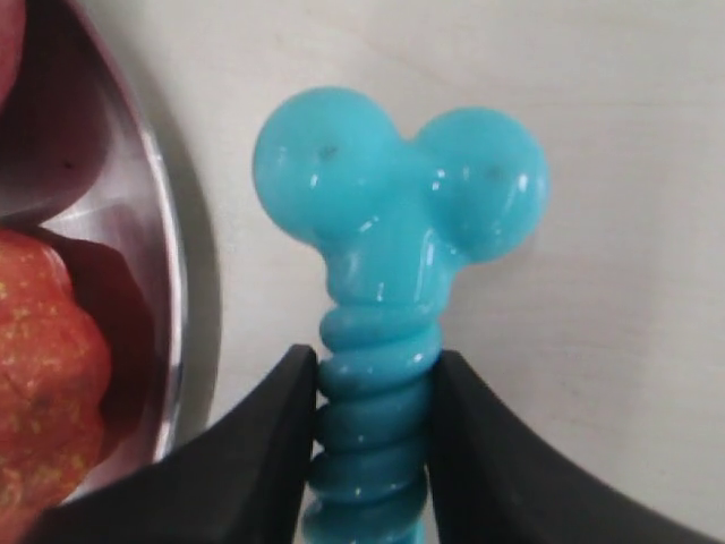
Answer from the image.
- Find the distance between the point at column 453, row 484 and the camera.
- 3.6 inches
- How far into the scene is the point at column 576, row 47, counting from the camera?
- 5.8 inches
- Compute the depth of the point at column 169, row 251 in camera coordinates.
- 5.1 inches
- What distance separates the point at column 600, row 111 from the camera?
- 5.8 inches
